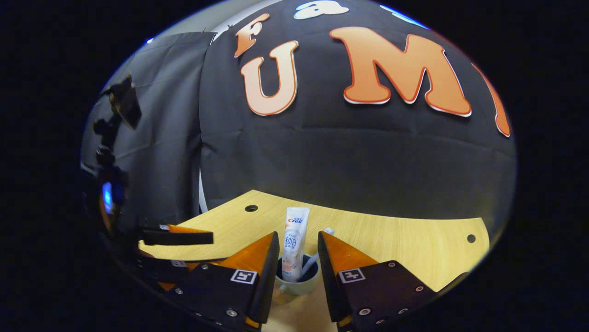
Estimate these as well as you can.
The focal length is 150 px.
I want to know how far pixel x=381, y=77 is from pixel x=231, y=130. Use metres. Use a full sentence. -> The 3D distance between pixel x=381, y=77 and pixel x=231, y=130 comes to 0.616m.
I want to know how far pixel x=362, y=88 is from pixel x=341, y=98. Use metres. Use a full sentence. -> The 3D distance between pixel x=362, y=88 and pixel x=341, y=98 comes to 0.070m.
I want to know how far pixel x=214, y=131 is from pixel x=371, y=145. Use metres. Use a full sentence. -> The 3D distance between pixel x=214, y=131 and pixel x=371, y=145 comes to 0.655m.
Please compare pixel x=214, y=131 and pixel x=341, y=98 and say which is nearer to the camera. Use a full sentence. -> Comparing pixel x=214, y=131 with pixel x=341, y=98, the nearer to the camera is pixel x=341, y=98.
